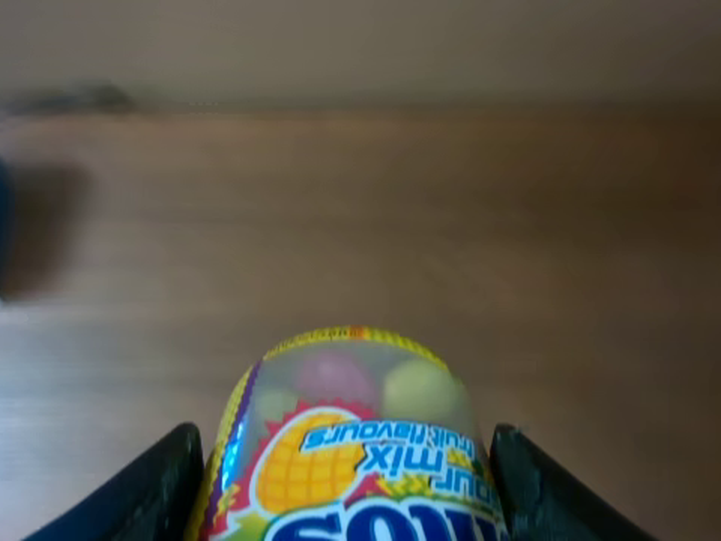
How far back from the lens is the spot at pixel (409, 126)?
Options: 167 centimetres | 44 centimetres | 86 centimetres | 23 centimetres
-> 44 centimetres
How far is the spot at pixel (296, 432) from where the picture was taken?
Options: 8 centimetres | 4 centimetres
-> 8 centimetres
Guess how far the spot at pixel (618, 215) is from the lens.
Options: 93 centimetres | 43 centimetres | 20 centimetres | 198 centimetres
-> 43 centimetres
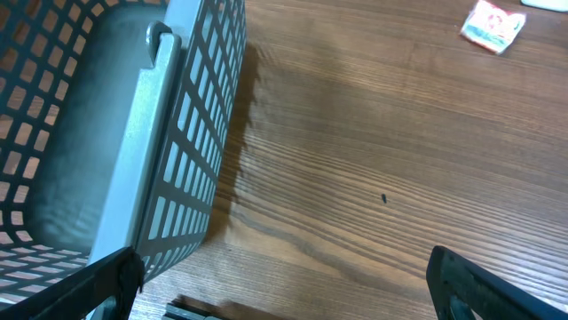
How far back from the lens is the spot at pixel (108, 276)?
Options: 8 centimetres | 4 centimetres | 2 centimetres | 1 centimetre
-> 8 centimetres
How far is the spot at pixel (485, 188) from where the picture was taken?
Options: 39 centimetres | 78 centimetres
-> 39 centimetres
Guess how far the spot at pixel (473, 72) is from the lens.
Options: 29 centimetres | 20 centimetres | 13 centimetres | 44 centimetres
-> 44 centimetres
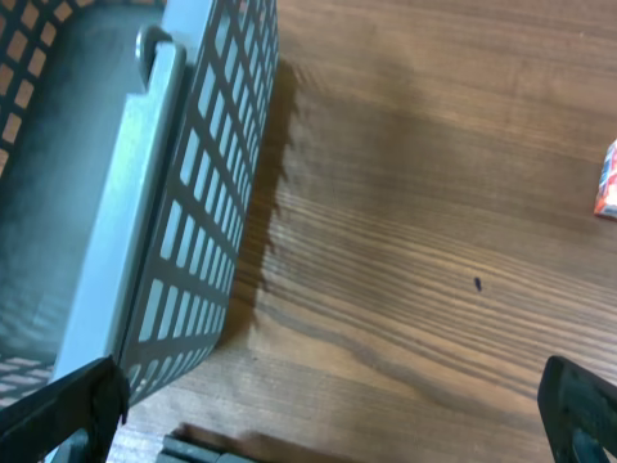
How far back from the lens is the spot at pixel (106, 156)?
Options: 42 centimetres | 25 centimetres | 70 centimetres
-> 42 centimetres
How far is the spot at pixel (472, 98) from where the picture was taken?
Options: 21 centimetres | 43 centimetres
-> 43 centimetres
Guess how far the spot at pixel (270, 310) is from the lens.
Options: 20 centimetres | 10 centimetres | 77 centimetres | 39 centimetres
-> 39 centimetres
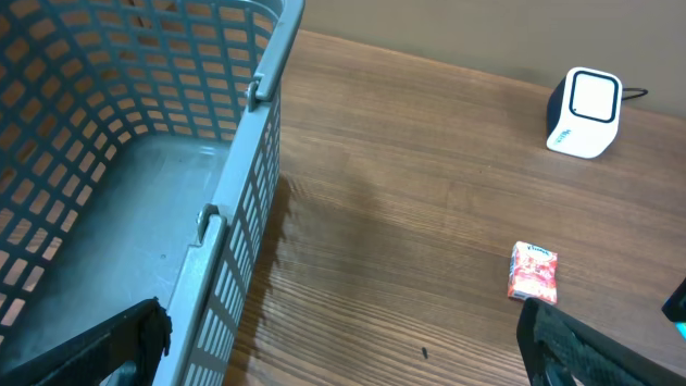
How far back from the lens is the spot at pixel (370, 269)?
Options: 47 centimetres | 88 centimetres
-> 47 centimetres
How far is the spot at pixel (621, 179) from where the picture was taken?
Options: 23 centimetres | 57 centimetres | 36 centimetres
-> 57 centimetres
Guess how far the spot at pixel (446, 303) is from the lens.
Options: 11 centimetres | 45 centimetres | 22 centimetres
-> 45 centimetres
